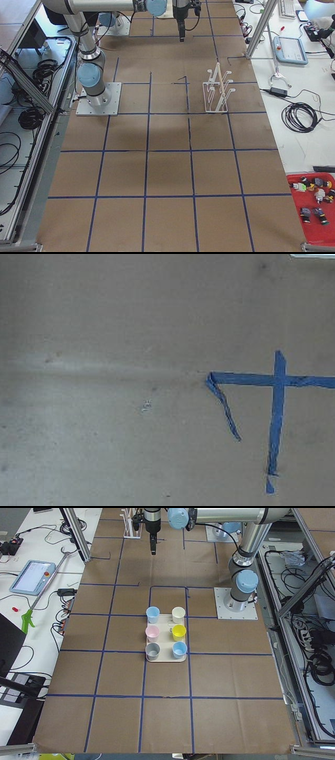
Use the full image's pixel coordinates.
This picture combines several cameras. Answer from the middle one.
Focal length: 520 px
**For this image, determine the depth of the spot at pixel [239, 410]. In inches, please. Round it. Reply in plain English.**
The distance from the camera to the spot at pixel [239, 410] is 18 in.

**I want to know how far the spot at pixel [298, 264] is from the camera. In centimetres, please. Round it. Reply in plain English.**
From where the picture was taken, the spot at pixel [298, 264] is about 46 cm away.

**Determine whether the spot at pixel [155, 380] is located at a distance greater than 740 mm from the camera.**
Nope

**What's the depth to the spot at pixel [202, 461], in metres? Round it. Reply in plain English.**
From the viewpoint of this photo, the spot at pixel [202, 461] is 0.47 m away.

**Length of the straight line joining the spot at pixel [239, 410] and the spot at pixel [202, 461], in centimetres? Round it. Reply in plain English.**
The distance from the spot at pixel [239, 410] to the spot at pixel [202, 461] is 6 cm.

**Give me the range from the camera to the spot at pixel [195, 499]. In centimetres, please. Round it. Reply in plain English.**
The range from the camera to the spot at pixel [195, 499] is 47 cm.

